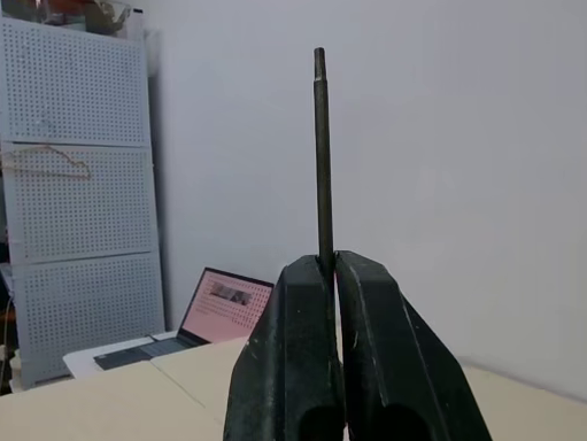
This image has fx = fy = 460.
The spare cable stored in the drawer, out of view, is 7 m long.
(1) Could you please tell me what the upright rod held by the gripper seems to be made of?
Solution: The rod appears to be made of dark metal.
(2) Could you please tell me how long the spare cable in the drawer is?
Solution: The spare cable is 7 m long.
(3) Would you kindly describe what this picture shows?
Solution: A black gripper holds a thin dark rod upright in front of a plain pale wall, with an open laptop on a light table and tall perforated panels to the left.
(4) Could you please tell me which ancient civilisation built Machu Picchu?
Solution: Machu Picchu was built by the Inca.
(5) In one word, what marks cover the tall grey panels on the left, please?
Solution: Holes
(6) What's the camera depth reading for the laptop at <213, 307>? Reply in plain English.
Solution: I'd say 119.6 cm.
